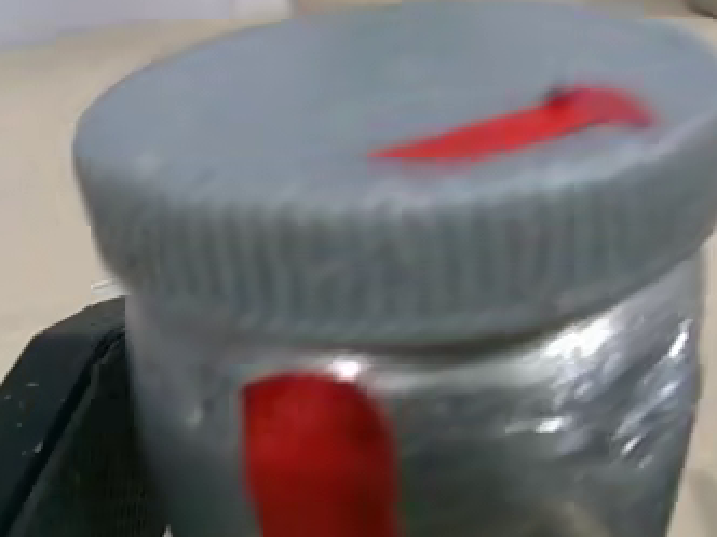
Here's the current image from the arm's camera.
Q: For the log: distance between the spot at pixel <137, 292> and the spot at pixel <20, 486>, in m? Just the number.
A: 0.017
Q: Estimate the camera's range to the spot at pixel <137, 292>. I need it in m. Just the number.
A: 0.063
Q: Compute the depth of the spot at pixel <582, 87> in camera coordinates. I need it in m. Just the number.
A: 0.063
